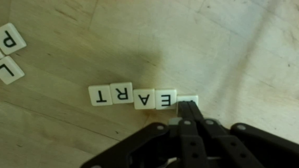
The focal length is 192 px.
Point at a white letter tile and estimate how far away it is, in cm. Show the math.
Position in the image: (187, 98)
Endpoints: (177, 96), (198, 100)
Span in the image = sqrt((198 - 177)^2 + (100 - 96)^2) = 21 px
Actual span ≈ 2.0 cm
Depth = focal length * actual span / span in the image = 192 * 2.0 / 21 = 18.3 cm
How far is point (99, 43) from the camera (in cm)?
15.2
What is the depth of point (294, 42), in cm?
15.0
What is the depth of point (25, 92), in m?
0.170
